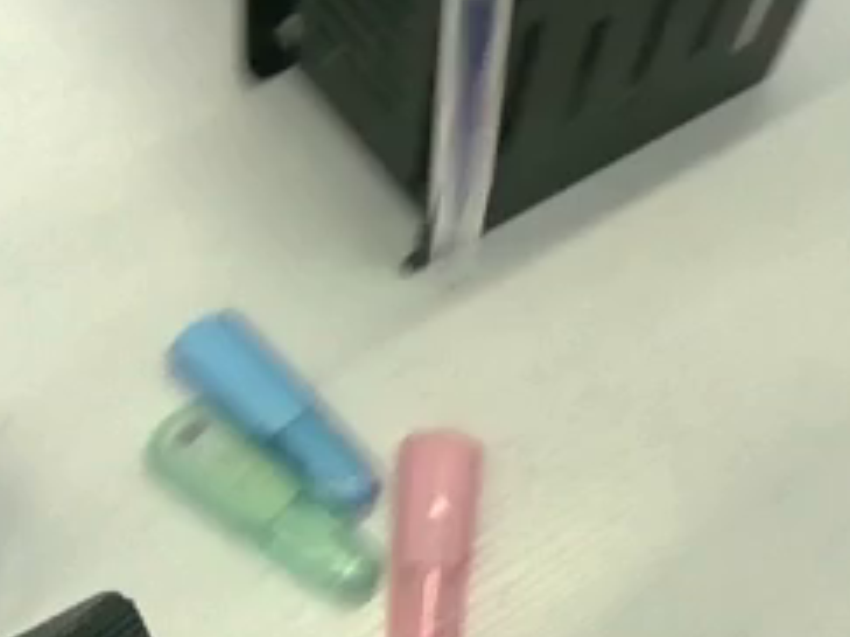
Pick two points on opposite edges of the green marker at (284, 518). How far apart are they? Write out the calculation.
Physical size: about 8.5 cm
Edges: (161, 428), (376, 585)
Size in pixels = sqrt((376 - 161)^2 + (585 - 428)^2) = 266 px
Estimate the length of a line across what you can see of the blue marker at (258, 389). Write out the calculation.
Physical size: about 8.3 cm
Edges: (190, 328), (375, 494)
Size in pixels = sqrt((375 - 190)^2 + (494 - 328)^2) = 249 px
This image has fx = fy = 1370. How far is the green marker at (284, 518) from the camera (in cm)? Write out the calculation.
Distance = focal length * physical size / size in pixels = 1370 * 8.5 / 266 = 43.8 cm
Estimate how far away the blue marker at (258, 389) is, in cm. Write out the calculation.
Distance = focal length * physical size / size in pixels = 1370 * 8.3 / 249 = 45.7 cm
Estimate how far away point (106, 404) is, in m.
0.447
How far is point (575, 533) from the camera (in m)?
0.465
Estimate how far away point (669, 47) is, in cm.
48.5
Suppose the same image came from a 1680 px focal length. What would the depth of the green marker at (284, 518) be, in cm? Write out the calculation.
Distance = focal length * physical size / size in pixels = 1680 * 8.5 / 266 = 53.7 cm
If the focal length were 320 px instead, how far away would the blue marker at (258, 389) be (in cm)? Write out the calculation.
Distance = focal length * physical size / size in pixels = 320 * 8.3 / 249 = 10.7 cm
